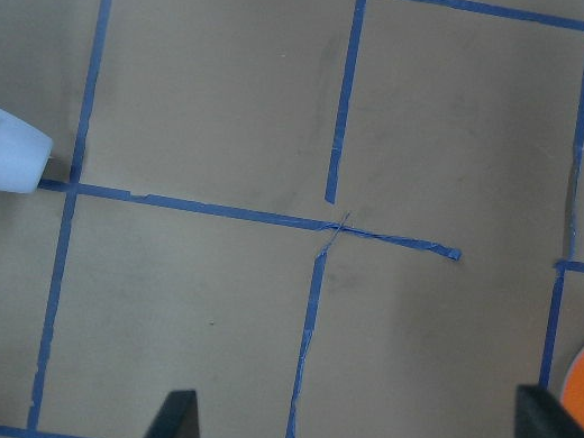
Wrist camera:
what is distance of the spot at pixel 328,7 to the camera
51.5 cm
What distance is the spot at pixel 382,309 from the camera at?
51.6 cm
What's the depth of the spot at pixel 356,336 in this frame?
51.6 cm
